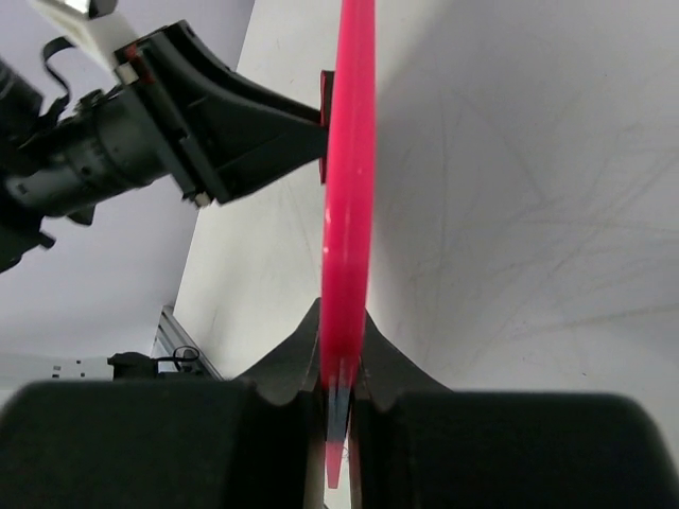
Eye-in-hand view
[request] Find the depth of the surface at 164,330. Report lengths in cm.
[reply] 83.6 cm
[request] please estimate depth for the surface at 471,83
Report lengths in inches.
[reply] 13.4 in
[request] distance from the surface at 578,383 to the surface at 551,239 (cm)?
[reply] 8.9 cm
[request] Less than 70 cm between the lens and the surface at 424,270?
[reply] Yes
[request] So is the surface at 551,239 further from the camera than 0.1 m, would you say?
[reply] Yes
